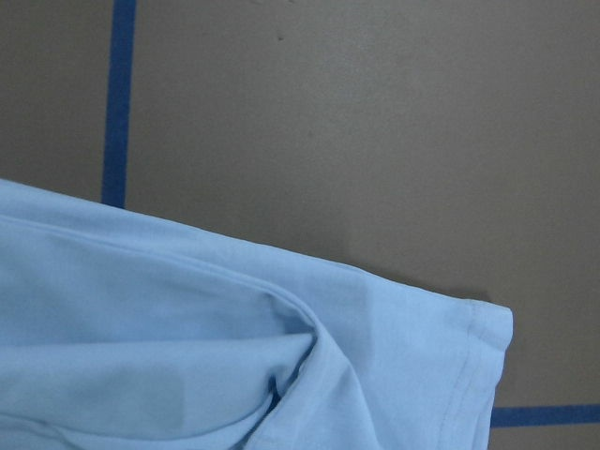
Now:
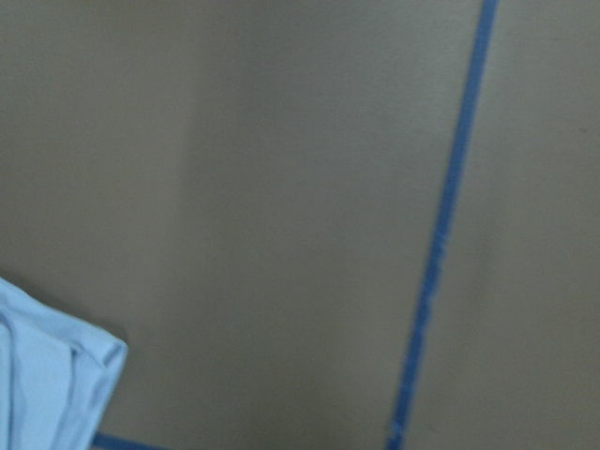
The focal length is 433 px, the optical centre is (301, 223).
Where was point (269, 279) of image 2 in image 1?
out of view
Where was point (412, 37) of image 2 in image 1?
out of view
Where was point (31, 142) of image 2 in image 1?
[330, 36]
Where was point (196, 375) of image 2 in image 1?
[588, 296]
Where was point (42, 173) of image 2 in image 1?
[355, 77]
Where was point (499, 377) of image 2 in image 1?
out of view
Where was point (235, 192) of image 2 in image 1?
[581, 83]
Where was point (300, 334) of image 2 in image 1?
out of view
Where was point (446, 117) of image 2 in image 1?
out of view
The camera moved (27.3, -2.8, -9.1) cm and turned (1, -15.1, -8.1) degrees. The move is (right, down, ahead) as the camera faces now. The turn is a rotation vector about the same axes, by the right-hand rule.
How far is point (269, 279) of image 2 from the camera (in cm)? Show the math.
In image 1: out of view, so can't triangulate
Estimated depth: about 28.2 cm
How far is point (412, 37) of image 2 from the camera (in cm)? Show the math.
In image 1: out of view, so can't triangulate
Estimated depth: about 29.0 cm
